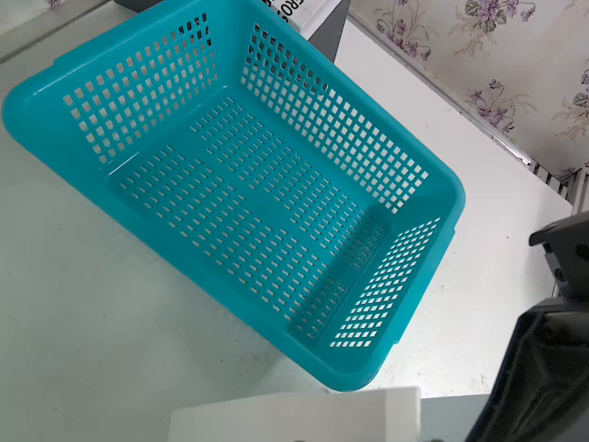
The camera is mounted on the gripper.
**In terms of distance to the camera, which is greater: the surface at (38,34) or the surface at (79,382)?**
the surface at (38,34)

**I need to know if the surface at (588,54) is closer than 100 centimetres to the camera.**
yes

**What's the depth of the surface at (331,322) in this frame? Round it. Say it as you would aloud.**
forty-one centimetres

